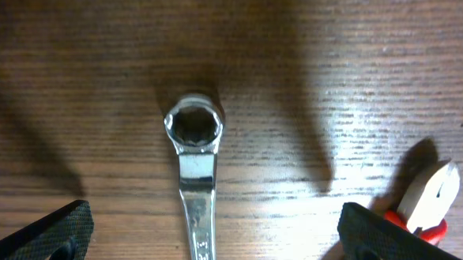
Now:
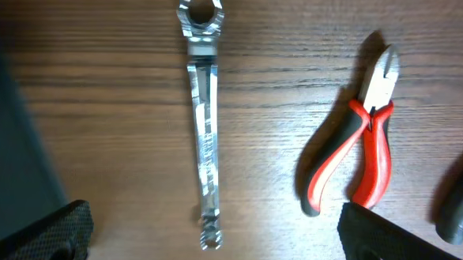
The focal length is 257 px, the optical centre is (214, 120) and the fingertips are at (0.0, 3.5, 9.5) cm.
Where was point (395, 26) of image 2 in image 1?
[453, 132]
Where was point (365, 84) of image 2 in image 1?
[409, 198]
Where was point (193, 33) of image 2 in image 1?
[186, 152]
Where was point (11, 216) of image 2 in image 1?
out of view
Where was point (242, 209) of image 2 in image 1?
out of view
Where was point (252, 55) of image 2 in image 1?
[261, 165]
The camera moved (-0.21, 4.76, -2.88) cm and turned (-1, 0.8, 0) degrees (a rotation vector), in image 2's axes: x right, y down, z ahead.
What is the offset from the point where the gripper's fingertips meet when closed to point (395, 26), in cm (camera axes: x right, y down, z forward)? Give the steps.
Match in image 1: (453, 132)
Lens distortion: small
Corrected for the turn = (453, 132) rotated by (1, -0.8, 0) degrees = (446, 127)
Shift in y = 127 - 26 = 101 px
Pixels from centre = 127 - 120 = 7 px
Depth = (focal length * move down - pixels from centre * move ahead) / shift = (257 * 4.76 - 7 * (-2.88)) / 101 = (1223.32 - (-20.16)) / 101 = 1243.48 / 101 = 12.3 cm
Right of the camera = (x - centre x) * depth / focal length = (395 - 214) * 12.3 / 257 = 8.7 cm
Down from the camera = (y - centre y) * depth / focal length = (26 - 120) * 12.3 / 257 = -4.5 cm
From the fingertips = (right, down, depth) - fingertips = (8.7, -4.5, 12.3) - (0.0, 3.5, 9.5) = (8.7, -8.0, 2.8) cm
Would closing now pinch that exact spot? no
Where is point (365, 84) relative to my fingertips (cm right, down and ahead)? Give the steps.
Match in image 1: (409, 198)
Lens distortion: small
Corrected for the turn = (409, 198) rotated by (1, -0.8, 0) degrees = (402, 192)
Shift in y = 192 - 84 = 108 px
Pixels from centre = 192 - 120 = 72 px
Depth = (focal length * move down - pixels from centre * move ahead) / shift = (257 * 4.76 - 72 * (-2.88)) / 108 = (1223.32 - (-207.36)) / 108 = 1430.68 / 108 = 13.2 cm
Right of the camera = (x - centre x) * depth / focal length = (365 - 214) * 13.2 / 257 = 7.8 cm
Down from the camera = (y - centre y) * depth / focal length = (84 - 120) * 13.2 / 257 = -1.8 cm
From the fingertips = (right, down, depth) - fingertips = (7.8, -1.8, 13.2) - (0.0, 3.5, 9.5) = (7.8, -5.3, 3.7) cm
Would closing now pinch that exact spot? no
